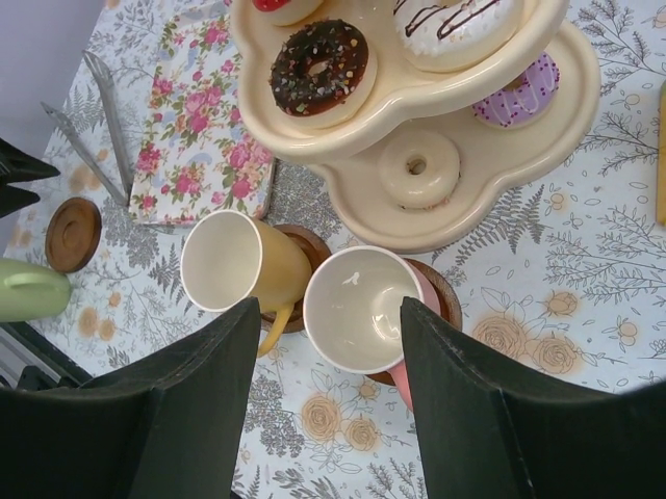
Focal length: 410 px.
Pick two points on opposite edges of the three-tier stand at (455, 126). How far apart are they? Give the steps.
Actual size ≈ 26.1 cm
Edge pixels: (248, 126), (589, 126)
Size in pixels = 589 − 248 = 341 px
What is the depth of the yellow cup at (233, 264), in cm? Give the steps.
Actual size ≈ 11.2 cm
Edge pixels: (192, 230), (291, 312)
Size in pixels = √((291 − 192)² + (312 − 230)²) = 129 px
Depth = focal length × actual size / size in pixels = 410 × 11.2 / 129 = 35.6 cm
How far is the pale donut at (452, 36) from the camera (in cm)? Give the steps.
Actual size ≈ 5.8 cm
Edge pixels: (400, 36), (512, 36)
Size in pixels = 512 − 400 = 112 px
Depth = focal length × actual size / size in pixels = 410 × 5.8 / 112 = 21.2 cm
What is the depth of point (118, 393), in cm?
6.1
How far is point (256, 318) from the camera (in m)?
0.142
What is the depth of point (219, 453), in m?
0.098
